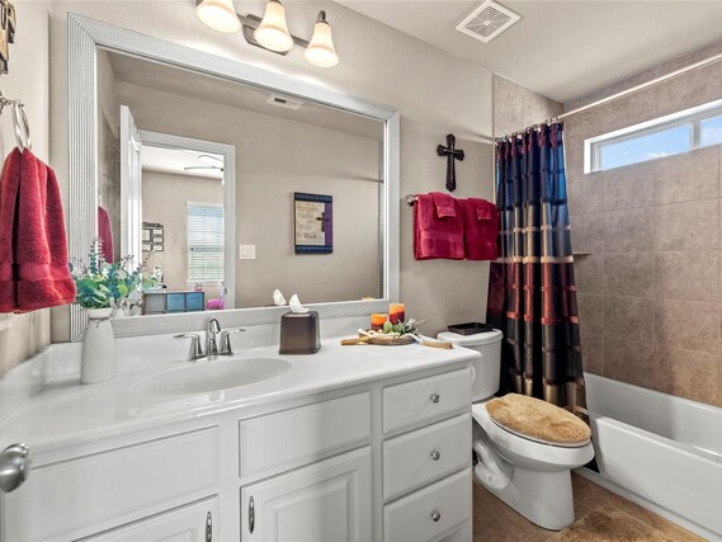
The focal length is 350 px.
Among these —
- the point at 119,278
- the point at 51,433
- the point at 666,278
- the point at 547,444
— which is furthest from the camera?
the point at 666,278

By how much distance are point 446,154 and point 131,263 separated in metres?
1.61

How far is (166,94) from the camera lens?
4.37 ft

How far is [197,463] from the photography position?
2.84ft

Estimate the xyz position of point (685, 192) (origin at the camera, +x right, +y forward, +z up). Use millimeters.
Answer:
(1943, 2034, 470)

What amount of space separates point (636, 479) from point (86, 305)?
2308mm

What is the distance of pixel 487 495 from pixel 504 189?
1.69m

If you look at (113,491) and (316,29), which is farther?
(316,29)

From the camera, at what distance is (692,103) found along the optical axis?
201 centimetres

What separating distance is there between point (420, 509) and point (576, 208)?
2391mm

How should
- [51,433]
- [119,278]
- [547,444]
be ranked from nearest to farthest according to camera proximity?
[51,433]
[119,278]
[547,444]

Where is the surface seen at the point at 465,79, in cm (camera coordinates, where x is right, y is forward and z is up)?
(63, 210, 115)

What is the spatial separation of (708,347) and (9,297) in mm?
3010

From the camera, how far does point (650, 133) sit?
7.46 ft

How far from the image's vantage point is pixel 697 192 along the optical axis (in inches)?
78.3

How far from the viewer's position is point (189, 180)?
1.38m

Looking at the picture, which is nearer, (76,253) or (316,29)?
(76,253)

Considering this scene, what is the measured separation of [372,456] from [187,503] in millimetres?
519

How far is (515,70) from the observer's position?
2201 millimetres

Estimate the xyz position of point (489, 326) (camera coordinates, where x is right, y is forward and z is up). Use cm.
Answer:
(74, 200, -32)

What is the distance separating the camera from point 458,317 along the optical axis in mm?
2066

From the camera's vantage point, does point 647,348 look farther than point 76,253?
Yes

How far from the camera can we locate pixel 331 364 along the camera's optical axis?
119 cm
